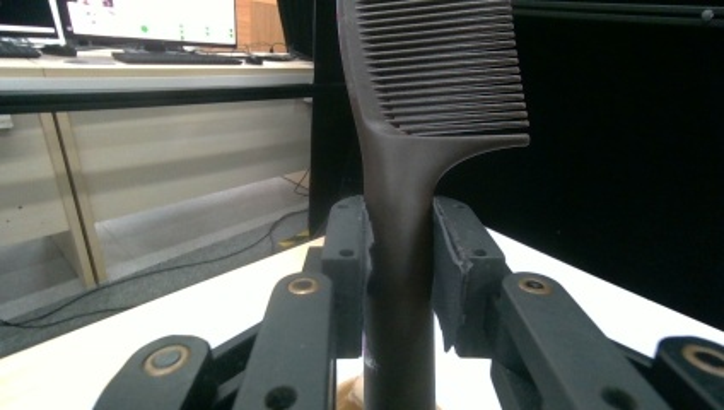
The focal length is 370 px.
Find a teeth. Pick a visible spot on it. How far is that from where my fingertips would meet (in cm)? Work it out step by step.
Where the fingertips would meet: pixel (396, 226), depth ≈ 11.2 cm
Teeth: pixel (437, 45), depth ≈ 9.1 cm
Ahead = object depth - fingertip depth = 9.1 - 11.2 = -2.1 cm
Right of the fingertips ≈ 0.8 cm
Down from the fingertips ≈ -4.6 cm
Distance = sqrt(ahead^2 + right^2 + down^2) = sqrt((-2.1)^2 + 0.8^2 + (-4.6)^2) = 5.1 cm
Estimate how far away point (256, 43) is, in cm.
180.9
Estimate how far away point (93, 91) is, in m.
0.759
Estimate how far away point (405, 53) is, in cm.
9.0
